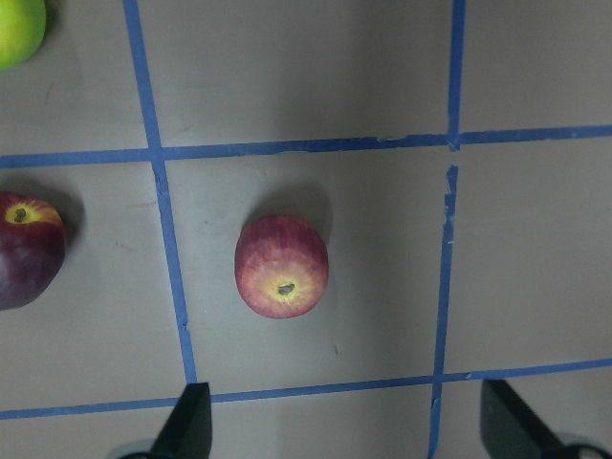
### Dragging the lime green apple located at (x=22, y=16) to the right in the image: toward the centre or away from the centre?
toward the centre

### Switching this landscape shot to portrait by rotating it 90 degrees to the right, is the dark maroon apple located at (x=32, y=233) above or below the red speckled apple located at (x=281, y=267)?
above

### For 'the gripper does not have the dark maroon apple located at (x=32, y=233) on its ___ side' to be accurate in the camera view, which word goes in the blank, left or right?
right

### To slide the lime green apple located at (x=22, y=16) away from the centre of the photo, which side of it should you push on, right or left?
right

